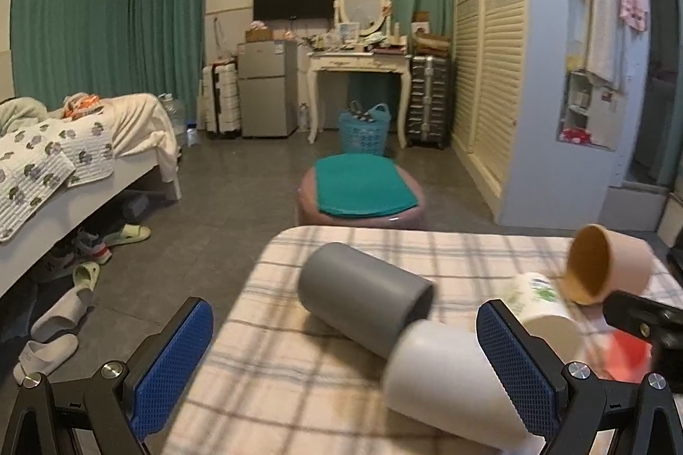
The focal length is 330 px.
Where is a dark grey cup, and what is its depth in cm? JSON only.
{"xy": [361, 302], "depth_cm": 23.2}
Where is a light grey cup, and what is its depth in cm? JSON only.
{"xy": [446, 382], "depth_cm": 16.3}
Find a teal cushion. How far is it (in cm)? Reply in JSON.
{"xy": [361, 196], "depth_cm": 61.5}
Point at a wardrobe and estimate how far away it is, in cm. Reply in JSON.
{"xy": [488, 59], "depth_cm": 160.3}
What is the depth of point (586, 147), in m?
1.175
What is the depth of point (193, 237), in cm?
132.3
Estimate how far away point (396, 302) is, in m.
0.221
